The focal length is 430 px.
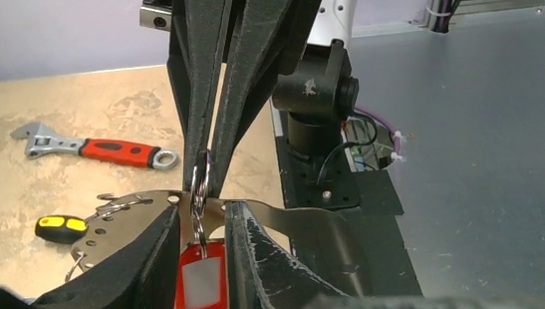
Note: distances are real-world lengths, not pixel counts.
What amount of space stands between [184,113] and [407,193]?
373 millimetres

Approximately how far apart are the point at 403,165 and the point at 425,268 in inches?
5.30

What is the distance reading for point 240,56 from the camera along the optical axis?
0.143 metres

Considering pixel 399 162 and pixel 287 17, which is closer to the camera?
pixel 287 17

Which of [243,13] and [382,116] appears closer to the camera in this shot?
[243,13]

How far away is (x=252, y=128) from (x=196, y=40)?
44.3 cm

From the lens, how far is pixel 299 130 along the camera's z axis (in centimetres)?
48.1

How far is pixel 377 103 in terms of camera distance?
1.982 feet

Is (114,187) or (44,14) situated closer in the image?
(114,187)

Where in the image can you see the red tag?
(200, 284)

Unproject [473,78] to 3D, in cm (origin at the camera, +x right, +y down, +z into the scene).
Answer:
(28.6, -11.0, 63.8)

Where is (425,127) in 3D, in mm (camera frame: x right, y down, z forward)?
(194, -35, 567)

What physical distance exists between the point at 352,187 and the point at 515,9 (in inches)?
20.53

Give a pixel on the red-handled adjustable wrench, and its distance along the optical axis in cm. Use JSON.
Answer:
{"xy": [101, 149], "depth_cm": 54.5}

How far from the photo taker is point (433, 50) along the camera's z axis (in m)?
0.694

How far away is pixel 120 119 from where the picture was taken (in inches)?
24.02

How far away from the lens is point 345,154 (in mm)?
529

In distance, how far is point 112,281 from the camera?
80 millimetres

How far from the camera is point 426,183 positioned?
1.639 ft
